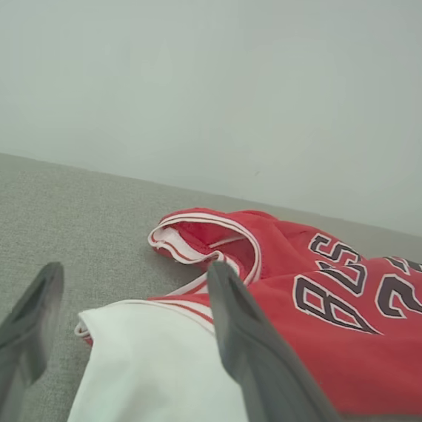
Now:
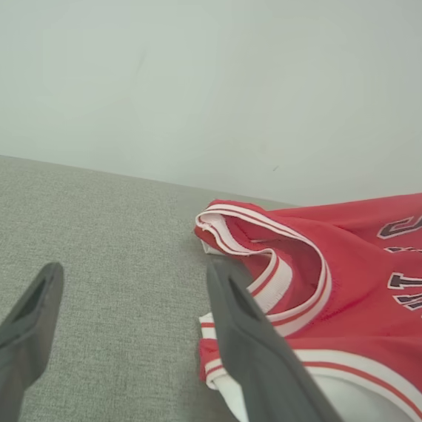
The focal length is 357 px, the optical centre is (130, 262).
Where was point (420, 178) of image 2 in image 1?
[403, 182]
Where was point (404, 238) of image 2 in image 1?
moved
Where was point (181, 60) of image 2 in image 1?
[167, 57]
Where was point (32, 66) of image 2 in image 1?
[16, 58]
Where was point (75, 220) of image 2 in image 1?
[52, 221]
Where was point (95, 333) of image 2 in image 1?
[65, 341]
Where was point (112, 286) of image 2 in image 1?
[85, 291]
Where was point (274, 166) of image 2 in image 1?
[259, 167]
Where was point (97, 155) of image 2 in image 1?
[81, 151]
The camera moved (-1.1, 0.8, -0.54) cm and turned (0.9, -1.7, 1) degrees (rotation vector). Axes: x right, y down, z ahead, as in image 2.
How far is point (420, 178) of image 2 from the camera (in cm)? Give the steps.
In image 1: (403, 182)
Lens distortion: too large to triangulate
Depth by eye ≈ 65.6 cm
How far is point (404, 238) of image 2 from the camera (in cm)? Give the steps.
In image 1: it moved, so can't triangulate
Depth by eye ≈ 28.3 cm
